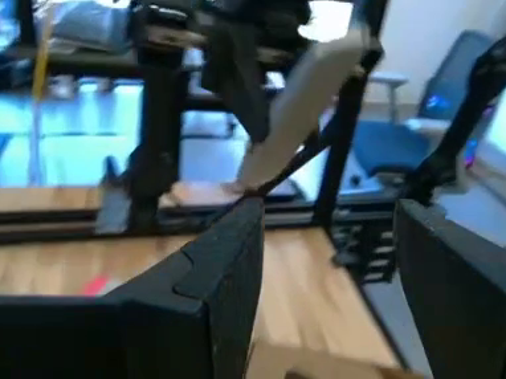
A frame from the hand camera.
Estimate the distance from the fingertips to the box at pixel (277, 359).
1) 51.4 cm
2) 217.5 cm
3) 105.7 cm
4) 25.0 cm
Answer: 4) 25.0 cm
